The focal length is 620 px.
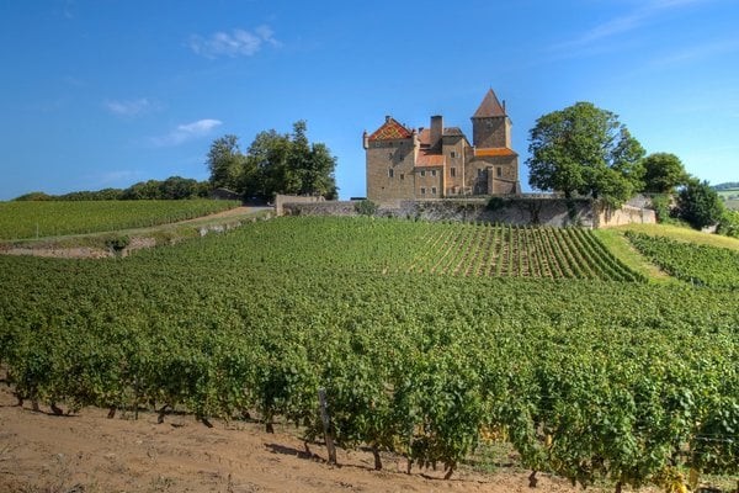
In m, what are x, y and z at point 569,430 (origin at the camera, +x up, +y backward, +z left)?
(-3.21, -10.73, -3.49)

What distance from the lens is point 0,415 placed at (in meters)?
13.0

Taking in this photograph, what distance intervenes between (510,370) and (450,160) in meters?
58.8

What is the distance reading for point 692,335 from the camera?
21.1m

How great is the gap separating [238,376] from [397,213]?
2015 inches

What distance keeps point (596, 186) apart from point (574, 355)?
146ft

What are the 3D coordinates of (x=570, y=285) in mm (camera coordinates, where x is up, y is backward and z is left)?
(-2299, -36469, -11934)

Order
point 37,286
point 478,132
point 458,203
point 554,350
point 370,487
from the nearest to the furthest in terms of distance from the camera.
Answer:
point 370,487
point 554,350
point 37,286
point 458,203
point 478,132

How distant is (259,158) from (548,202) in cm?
3536

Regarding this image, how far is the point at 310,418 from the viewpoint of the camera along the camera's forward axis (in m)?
13.1

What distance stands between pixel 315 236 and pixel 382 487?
43959 millimetres

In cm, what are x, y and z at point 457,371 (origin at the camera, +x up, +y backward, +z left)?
(-284, -1398, -200)

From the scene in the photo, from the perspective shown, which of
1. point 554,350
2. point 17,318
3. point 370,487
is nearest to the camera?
point 370,487

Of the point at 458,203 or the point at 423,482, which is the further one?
the point at 458,203

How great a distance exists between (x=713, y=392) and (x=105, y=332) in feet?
54.8

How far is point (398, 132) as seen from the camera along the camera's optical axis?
71000 millimetres

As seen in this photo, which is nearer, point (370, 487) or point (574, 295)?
point (370, 487)

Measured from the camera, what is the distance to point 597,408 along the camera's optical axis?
10.8 metres

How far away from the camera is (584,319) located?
23.9m

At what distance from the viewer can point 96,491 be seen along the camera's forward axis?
861cm

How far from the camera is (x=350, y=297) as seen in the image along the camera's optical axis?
29.6 metres

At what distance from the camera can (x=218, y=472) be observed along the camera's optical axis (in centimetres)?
980

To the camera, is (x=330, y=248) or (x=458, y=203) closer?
(x=330, y=248)
